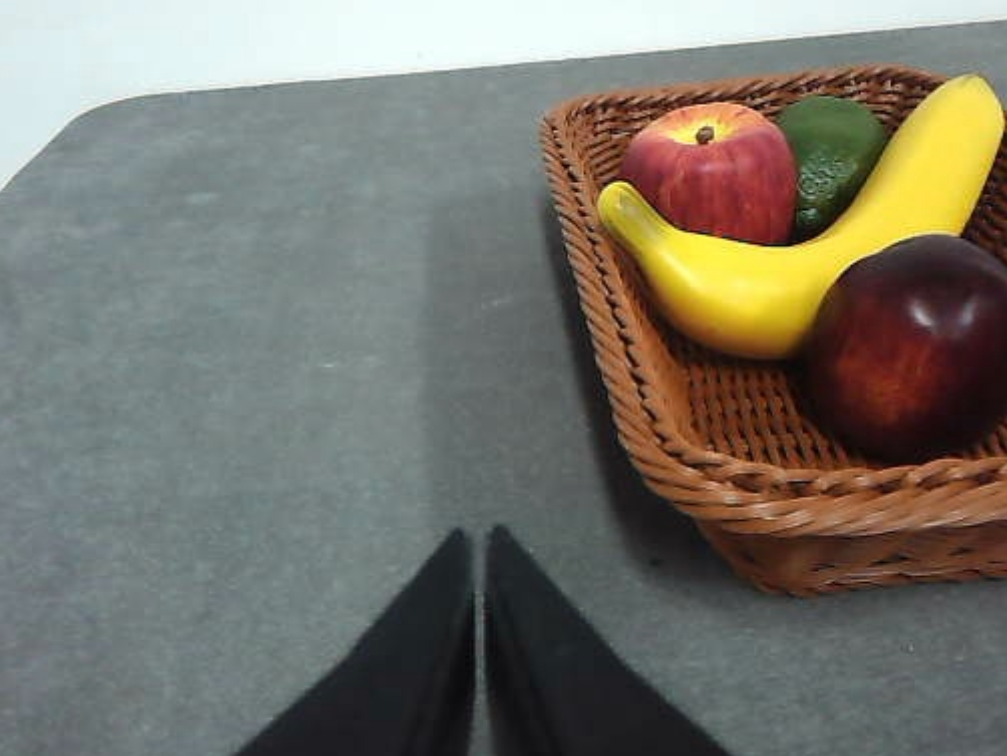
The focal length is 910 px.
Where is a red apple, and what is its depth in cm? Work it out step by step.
Position in the image: (713, 165)
Endpoints: (626, 150), (795, 182)
Apparent size = sqrt((795 - 626)**2 + (182 - 150)**2) = 172 px
Physical size ~ 6.6 cm
Depth = focal length * physical size / apparent size = 910 * 6.6 / 172 = 34.9 cm
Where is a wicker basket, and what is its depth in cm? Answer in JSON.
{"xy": [801, 516], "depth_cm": 20.6}
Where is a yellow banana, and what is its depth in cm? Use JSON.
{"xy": [743, 299], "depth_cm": 30.4}
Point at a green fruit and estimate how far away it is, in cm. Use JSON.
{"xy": [837, 139], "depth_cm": 38.5}
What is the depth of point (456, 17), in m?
0.692
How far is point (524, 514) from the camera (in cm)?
29.6
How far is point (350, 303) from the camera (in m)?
0.418
